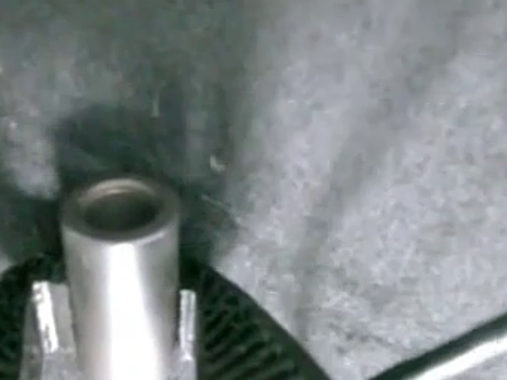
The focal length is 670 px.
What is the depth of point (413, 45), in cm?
10.6
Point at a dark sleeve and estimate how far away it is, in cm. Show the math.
Location: (117, 279)
Edge pixels: (69, 286), (179, 286)
Size in pixels = 179 - 69 = 110 px
Actual size: about 2.0 cm
Distance = focal length * actual size / size in pixels = 670 * 2.0 / 110 = 12.2 cm
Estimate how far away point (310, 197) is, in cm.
12.5
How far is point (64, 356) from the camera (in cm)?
15.4
